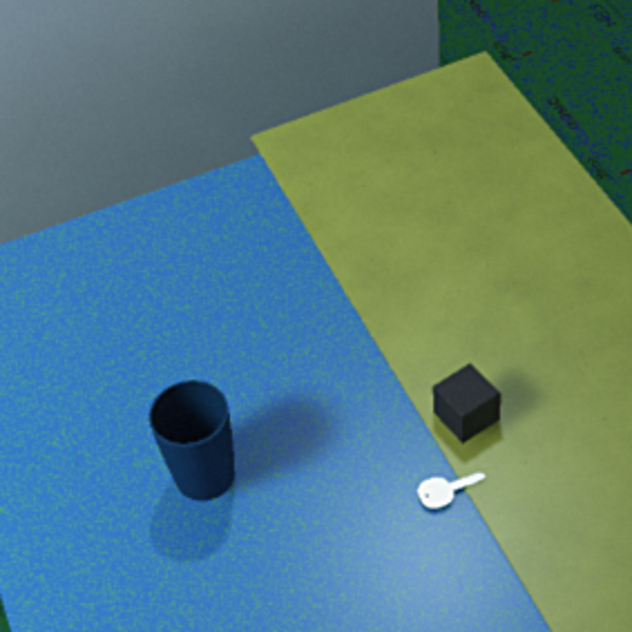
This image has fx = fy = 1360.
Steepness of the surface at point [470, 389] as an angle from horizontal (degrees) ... 0
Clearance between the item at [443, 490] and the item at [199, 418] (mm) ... 141
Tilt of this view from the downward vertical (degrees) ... 39
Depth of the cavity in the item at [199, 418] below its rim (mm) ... 76
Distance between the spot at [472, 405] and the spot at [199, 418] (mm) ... 206
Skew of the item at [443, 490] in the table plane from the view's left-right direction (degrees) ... 20
